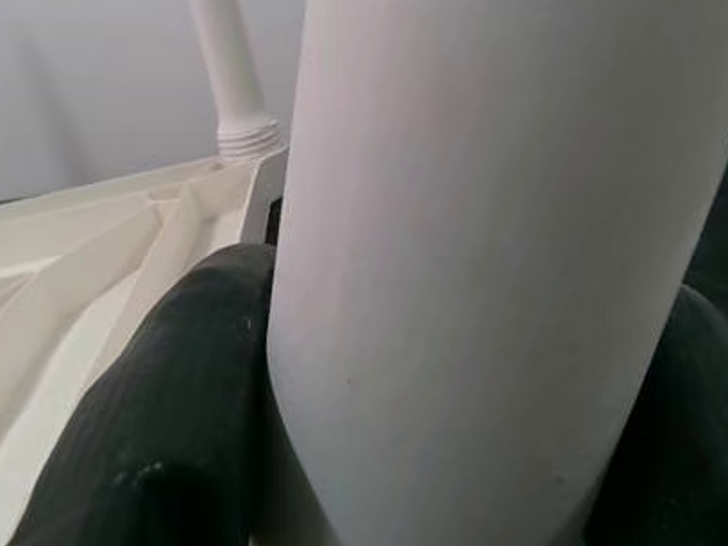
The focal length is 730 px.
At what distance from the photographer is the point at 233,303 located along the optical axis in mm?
68

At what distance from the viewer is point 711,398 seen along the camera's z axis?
63mm

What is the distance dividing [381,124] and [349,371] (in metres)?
0.02

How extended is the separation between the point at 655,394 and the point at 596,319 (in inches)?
0.55

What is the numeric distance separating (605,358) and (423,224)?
19 mm

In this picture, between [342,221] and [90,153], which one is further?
[90,153]

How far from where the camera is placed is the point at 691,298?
0.07 metres

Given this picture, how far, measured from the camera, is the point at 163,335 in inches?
2.53

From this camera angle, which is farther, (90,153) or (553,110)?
(90,153)

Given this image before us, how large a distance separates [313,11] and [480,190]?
21 millimetres

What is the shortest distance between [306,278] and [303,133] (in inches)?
0.48

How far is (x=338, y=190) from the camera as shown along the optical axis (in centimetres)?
5.7

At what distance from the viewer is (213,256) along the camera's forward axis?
0.07 m

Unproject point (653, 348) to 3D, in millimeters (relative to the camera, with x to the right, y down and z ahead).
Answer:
(25, 6, 64)

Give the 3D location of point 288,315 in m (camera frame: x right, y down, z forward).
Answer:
(-0.007, 0.004, 0.063)

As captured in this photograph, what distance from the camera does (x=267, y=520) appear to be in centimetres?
7.0

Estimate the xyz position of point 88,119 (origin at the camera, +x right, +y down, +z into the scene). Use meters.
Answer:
(-0.251, -0.140, 0.637)

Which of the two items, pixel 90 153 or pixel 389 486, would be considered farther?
pixel 90 153

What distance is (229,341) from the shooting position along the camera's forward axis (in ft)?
0.21

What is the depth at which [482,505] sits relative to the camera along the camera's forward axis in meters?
0.06
